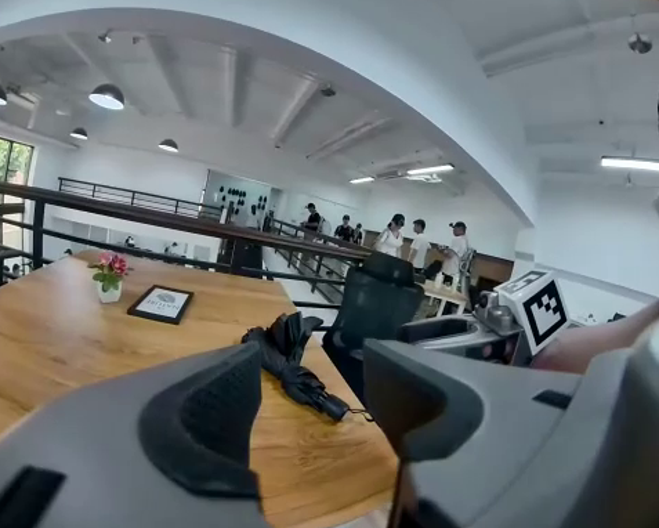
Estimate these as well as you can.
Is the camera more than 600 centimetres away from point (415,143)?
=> No.
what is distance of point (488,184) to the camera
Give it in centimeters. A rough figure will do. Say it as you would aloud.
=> Two hundred eighteen centimetres.
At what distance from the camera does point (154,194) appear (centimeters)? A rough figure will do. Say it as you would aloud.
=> Four hundred nineteen centimetres.
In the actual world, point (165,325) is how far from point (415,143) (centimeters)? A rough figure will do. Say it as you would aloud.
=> Four hundred ninety-six centimetres.
